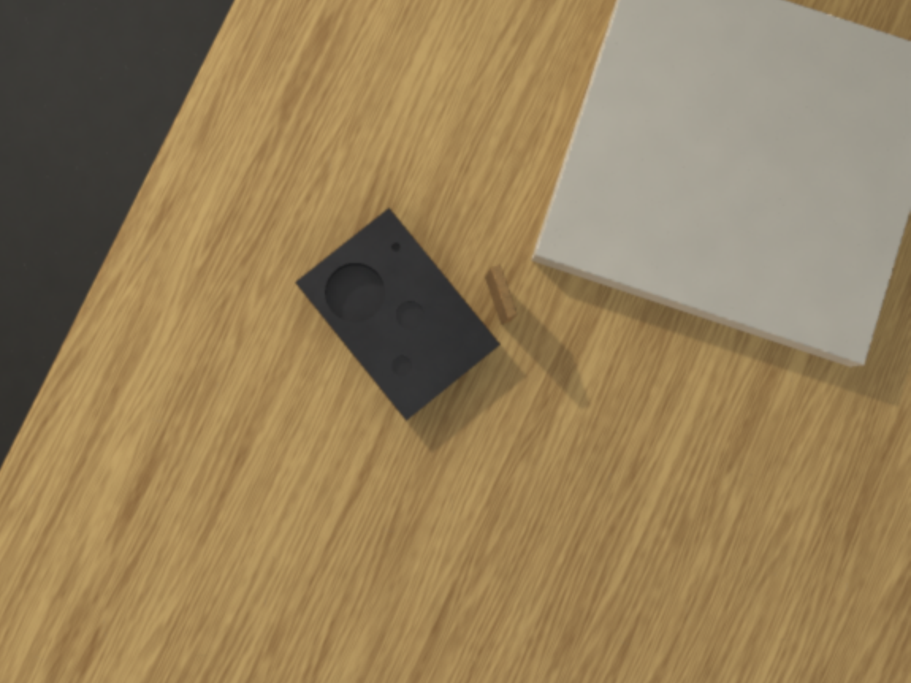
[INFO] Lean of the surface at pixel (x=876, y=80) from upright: 90 deg
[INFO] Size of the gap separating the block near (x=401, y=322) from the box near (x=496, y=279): 1.1cm
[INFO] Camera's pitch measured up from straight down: 5 deg
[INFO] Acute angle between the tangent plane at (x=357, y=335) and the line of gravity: 90 deg
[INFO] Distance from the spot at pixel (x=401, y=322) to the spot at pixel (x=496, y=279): 7.8cm
